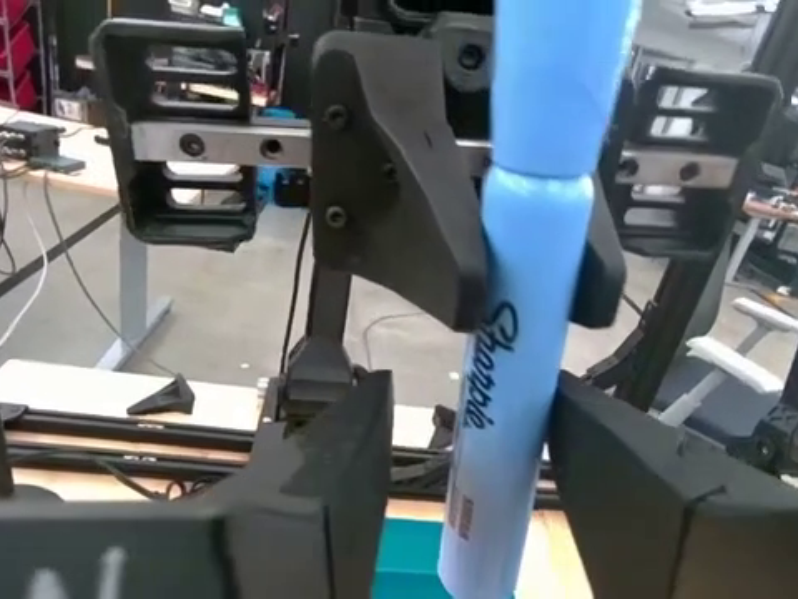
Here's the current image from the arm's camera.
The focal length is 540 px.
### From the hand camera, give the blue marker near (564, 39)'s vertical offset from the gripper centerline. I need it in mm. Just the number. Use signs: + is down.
-64

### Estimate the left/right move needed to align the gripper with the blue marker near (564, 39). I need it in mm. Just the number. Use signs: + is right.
9

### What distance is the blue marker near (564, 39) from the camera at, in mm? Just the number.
71

